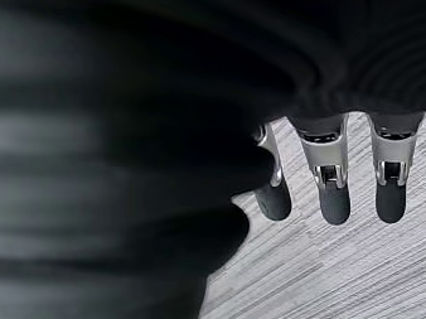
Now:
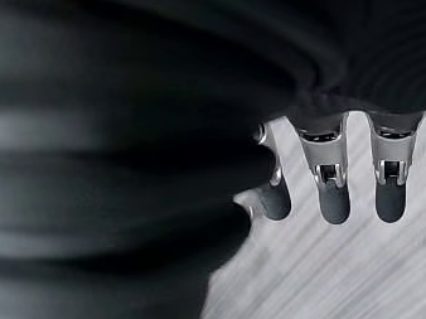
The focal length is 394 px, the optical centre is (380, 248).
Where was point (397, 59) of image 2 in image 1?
on the gripper
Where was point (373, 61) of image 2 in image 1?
on the gripper
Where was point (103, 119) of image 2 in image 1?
on the gripper
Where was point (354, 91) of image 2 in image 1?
on the gripper
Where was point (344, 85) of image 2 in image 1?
on the gripper
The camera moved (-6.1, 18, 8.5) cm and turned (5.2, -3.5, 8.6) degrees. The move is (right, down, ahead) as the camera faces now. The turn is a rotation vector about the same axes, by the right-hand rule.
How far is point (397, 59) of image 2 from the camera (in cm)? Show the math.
Match in image 1: it moves with the camera, so can't triangulate
Depth by eye ≈ 7.0 cm
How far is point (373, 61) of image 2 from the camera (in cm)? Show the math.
Match in image 1: it moves with the camera, so can't triangulate
Depth by eye ≈ 6.9 cm
